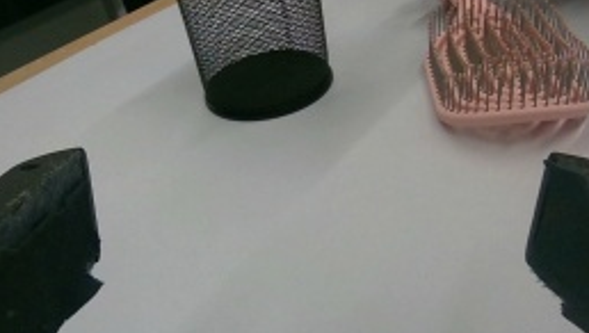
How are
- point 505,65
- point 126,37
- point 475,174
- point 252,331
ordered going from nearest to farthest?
point 252,331 < point 475,174 < point 505,65 < point 126,37

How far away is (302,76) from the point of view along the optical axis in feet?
0.952

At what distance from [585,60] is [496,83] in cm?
4.0

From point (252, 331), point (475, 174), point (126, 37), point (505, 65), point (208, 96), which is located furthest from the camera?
point (126, 37)

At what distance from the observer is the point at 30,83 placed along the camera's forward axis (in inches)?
16.17

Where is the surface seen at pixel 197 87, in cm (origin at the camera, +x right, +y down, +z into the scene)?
(-6.8, -5.4, 34.6)

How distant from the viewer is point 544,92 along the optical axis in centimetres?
24.2

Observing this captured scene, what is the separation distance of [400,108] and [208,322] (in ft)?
0.533

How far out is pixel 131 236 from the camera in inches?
8.95

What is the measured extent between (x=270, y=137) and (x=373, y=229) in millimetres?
95

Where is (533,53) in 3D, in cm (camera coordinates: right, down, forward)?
(12.0, -5.7, 25.6)

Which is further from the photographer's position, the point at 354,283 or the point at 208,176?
the point at 208,176

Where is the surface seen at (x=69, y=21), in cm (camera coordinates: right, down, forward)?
(-77.5, -49.8, 170.4)

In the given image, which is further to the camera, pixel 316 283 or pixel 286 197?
pixel 286 197

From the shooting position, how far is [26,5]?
1.593 m

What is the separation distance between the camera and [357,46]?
357 millimetres

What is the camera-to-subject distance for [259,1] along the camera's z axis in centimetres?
25.6

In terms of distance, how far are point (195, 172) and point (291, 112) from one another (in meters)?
0.070

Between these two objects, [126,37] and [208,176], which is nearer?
[208,176]

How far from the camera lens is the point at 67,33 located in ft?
5.589

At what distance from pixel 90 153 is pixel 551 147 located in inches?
9.88

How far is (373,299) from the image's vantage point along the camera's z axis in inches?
6.99

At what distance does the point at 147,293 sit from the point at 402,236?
106 mm
